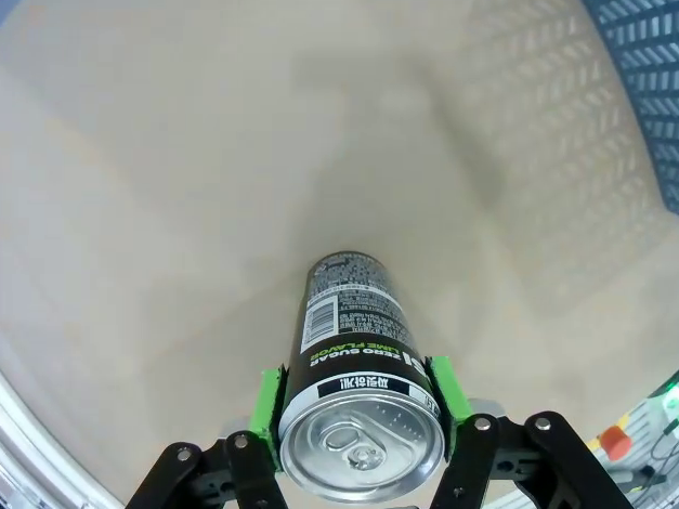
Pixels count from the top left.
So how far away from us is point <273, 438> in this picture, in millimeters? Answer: About 110 mm
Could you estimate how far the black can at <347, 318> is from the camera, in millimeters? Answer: About 141 mm
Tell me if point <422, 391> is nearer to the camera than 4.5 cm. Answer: No
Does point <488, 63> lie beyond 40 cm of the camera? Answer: No
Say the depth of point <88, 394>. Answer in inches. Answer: About 10.5 in
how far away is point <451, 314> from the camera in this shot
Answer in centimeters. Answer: About 25.0 cm
